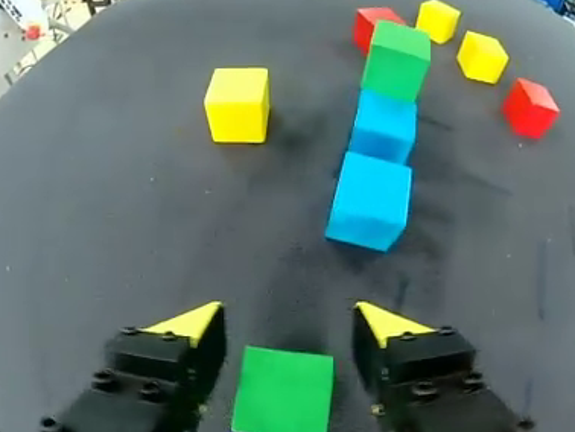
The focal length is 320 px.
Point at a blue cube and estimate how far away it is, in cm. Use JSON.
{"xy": [370, 210], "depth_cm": 12.4}
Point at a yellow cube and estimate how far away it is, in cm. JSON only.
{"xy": [238, 95], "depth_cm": 15.6}
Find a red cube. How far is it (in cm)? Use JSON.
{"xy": [531, 110], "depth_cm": 17.8}
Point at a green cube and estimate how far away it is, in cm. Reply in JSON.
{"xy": [285, 388], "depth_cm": 9.3}
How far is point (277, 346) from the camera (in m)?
0.120
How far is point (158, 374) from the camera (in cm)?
6.5
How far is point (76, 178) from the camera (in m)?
0.160
